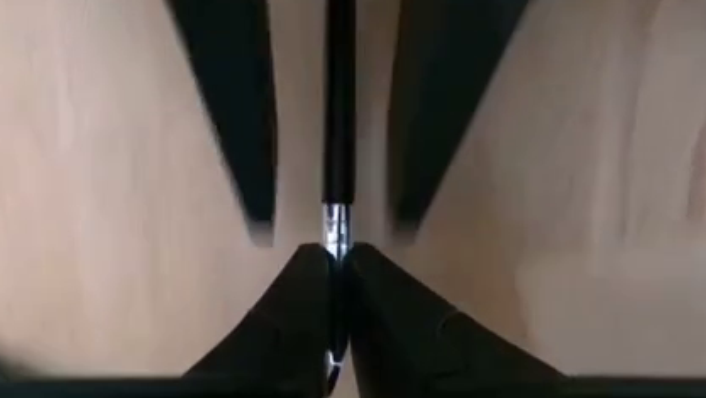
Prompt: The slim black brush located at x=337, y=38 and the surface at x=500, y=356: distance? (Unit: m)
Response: Approximately 0.071 meters.

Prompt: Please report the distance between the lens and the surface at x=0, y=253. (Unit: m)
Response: Its depth is about 0.119 meters.

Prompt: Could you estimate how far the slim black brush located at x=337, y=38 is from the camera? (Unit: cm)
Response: I'd estimate 11.1 centimeters.

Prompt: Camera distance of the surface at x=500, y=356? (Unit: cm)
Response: It's 6.6 centimeters away.

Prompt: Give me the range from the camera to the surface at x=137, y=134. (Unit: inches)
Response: Close to 4.6 inches.

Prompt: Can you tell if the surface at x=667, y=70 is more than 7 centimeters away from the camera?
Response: yes

